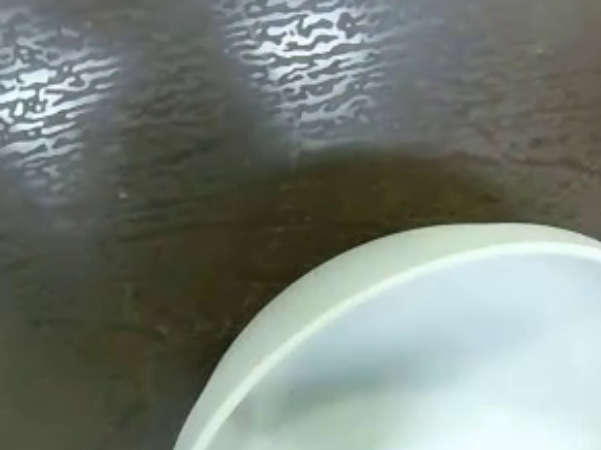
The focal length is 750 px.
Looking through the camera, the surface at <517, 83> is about 16 cm away.
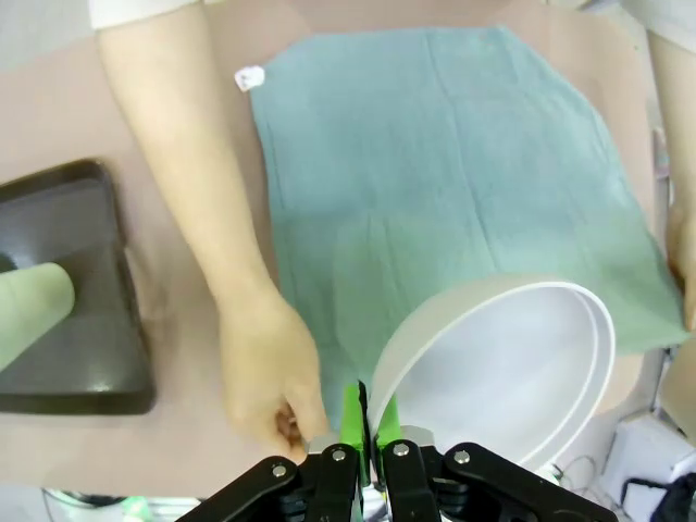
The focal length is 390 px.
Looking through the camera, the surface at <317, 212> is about 38 cm away.
